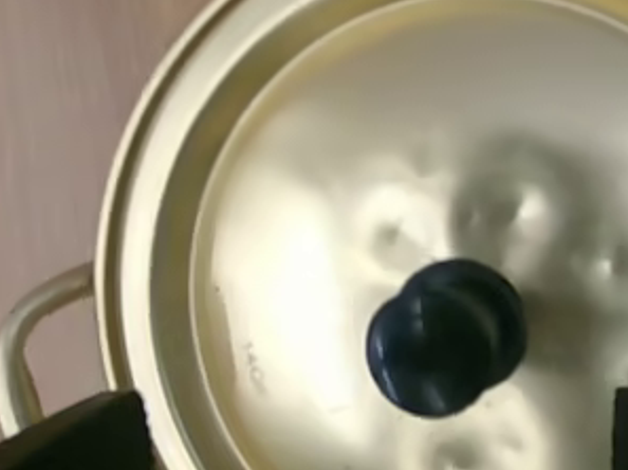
What's the distance to the spot at <434, 401> from the camera position? around 143 mm
Which one is closer to the lens, the spot at <620, 242> or the spot at <242, 32>, in this image? the spot at <620, 242>
Say the depth of the spot at <218, 206>. around 197 mm
Okay, the spot at <322, 341> versus the spot at <483, 305>: which one's closer to the camera? the spot at <483, 305>
